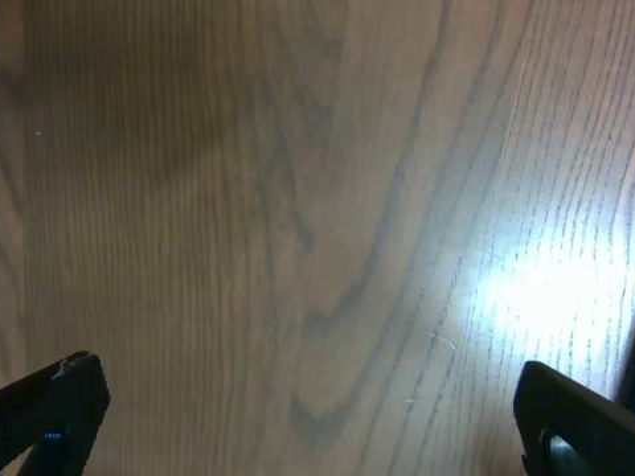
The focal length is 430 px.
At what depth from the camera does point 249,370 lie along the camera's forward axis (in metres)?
0.27

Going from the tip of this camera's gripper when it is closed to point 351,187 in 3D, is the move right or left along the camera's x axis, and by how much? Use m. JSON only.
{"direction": "right", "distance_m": 0.022}

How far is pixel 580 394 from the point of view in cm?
7.7

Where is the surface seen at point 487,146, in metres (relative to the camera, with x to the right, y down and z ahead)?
(0.094, -0.051, 0.240)

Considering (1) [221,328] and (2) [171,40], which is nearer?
(2) [171,40]

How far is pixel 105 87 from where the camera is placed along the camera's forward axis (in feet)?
0.78

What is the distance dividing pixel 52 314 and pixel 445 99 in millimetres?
272

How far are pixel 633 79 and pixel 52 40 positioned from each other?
31.8 centimetres

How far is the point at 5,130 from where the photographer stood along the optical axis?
0.801ft

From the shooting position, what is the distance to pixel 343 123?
23.9 centimetres

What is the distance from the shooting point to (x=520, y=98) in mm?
235

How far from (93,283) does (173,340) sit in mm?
62

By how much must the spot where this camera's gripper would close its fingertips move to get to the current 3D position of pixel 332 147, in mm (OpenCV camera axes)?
(12, -86, 148)

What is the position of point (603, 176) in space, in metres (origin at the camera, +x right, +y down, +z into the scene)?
(0.160, -0.034, 0.242)

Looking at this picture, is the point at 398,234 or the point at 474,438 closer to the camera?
the point at 398,234

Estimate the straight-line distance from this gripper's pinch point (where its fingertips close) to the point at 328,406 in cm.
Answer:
19.8

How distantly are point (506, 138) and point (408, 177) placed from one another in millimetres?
57

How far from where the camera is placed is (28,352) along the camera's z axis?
27.5 centimetres

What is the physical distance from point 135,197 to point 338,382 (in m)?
0.17

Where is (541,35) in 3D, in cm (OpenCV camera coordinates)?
(11.8, -10.7, 22.8)

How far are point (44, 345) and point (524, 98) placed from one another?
0.33 meters

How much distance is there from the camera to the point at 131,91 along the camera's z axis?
0.24m

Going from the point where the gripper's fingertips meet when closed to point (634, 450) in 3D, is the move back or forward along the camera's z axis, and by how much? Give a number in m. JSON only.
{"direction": "back", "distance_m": 0.032}

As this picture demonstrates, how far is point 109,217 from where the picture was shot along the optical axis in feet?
0.83

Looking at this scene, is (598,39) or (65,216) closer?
(598,39)
